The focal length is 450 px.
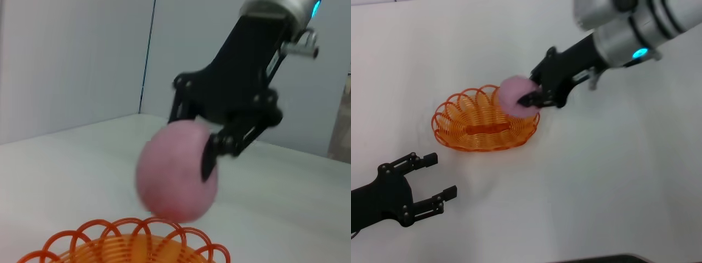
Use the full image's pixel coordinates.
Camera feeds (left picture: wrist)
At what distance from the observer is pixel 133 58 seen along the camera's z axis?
35.47 inches

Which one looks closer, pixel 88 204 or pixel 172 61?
pixel 88 204

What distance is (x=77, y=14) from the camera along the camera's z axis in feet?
2.332

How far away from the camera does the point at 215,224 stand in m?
0.476

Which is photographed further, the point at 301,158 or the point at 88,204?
the point at 301,158

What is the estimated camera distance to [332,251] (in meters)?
0.465

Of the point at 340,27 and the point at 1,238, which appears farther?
the point at 340,27

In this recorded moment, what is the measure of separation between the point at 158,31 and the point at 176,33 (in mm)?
41

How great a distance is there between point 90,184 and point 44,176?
55 millimetres

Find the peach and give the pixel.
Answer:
(175, 170)

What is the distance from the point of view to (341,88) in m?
0.869

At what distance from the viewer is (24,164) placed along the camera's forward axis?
21.89 inches

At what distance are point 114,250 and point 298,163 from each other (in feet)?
1.674

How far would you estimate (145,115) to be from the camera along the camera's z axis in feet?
3.173

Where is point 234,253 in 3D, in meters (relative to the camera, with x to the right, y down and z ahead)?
(0.055, 0.115, 0.424)

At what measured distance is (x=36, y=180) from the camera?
51.1cm

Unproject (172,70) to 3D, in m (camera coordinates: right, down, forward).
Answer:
(-0.008, -0.131, 0.953)

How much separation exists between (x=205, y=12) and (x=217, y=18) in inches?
1.06
